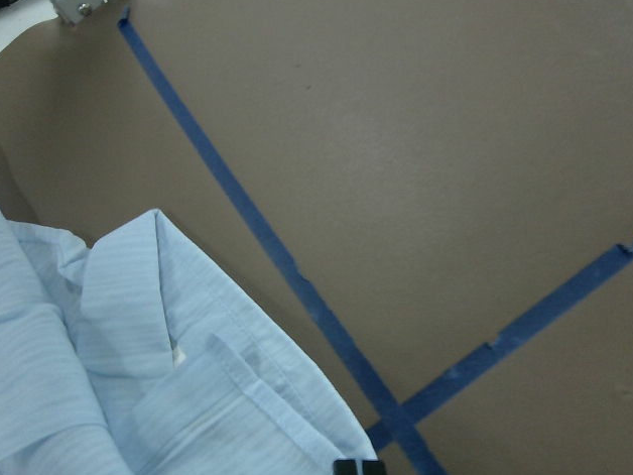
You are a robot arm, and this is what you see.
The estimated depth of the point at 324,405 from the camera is 19.4 cm.
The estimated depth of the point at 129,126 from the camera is 31.2 cm.
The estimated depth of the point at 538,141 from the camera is 23.9 cm.
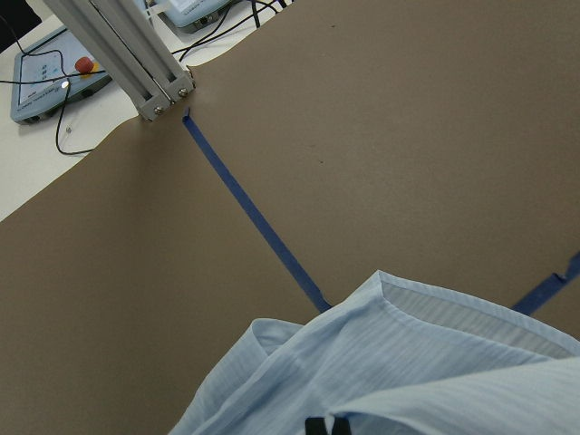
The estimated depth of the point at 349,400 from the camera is 26.0 cm.
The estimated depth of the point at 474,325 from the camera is 25.9 cm.
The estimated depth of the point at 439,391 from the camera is 21.6 cm.
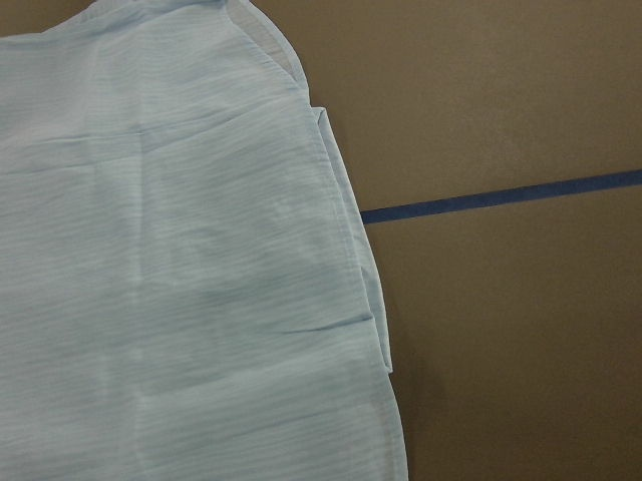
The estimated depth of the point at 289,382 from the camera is 28.2 cm.
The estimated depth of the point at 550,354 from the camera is 26.0 cm.
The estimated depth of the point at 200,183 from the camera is 35.5 cm.
